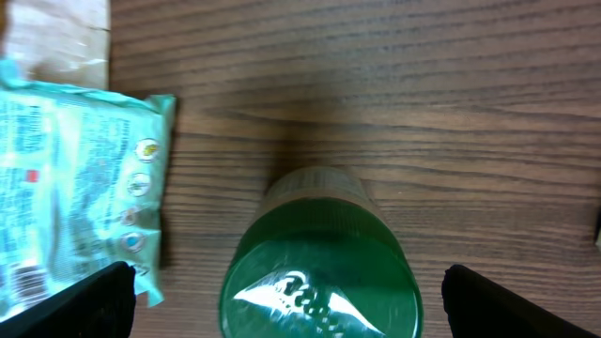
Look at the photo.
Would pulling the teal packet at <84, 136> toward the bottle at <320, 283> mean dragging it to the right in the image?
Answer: Yes.
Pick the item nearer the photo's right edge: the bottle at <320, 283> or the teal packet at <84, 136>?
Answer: The bottle.
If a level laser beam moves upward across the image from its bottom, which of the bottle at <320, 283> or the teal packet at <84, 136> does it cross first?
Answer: The bottle.
